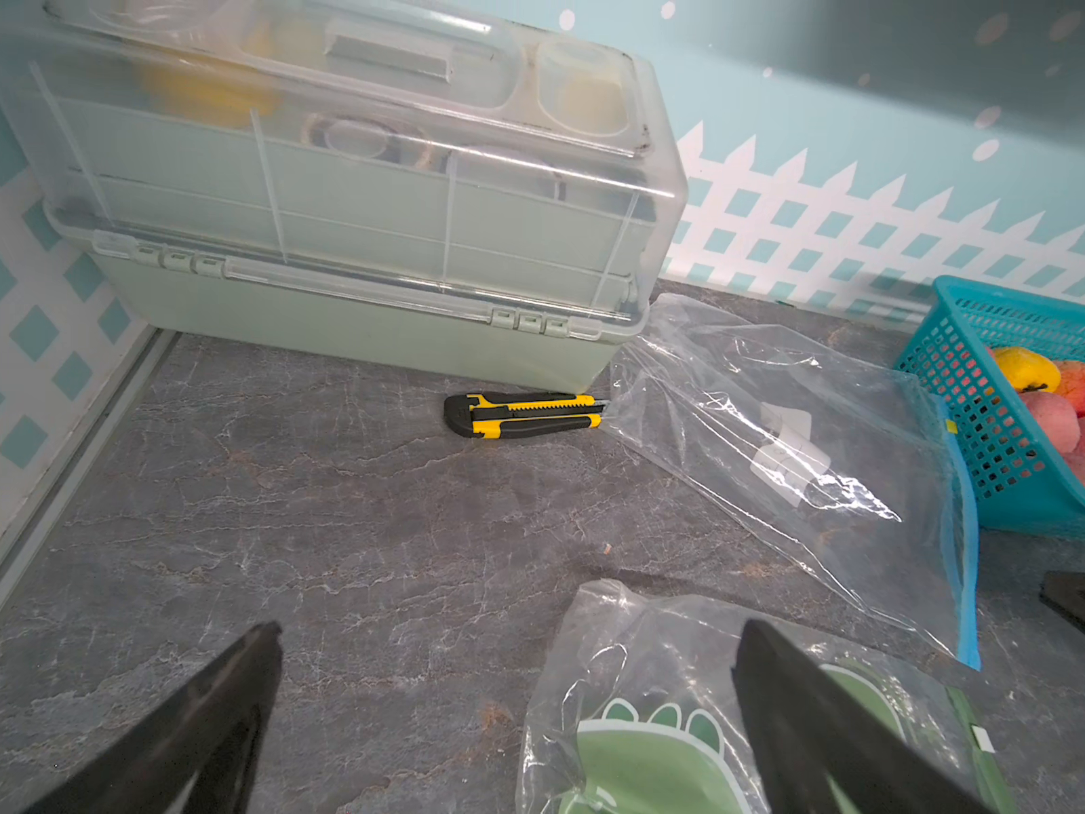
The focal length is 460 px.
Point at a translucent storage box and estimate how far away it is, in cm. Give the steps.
Location: (343, 212)
Edges: (4, 116), (677, 225)
Span in the image = sqrt((677 - 4)^2 + (225 - 116)^2) = 682 px
Actual span: about 39.3 cm
Depth = focal length * actual span / span in the image = 460 * 39.3 / 682 = 26.5 cm
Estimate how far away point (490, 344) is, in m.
0.366
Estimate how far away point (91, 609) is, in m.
0.282
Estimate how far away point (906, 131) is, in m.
0.469
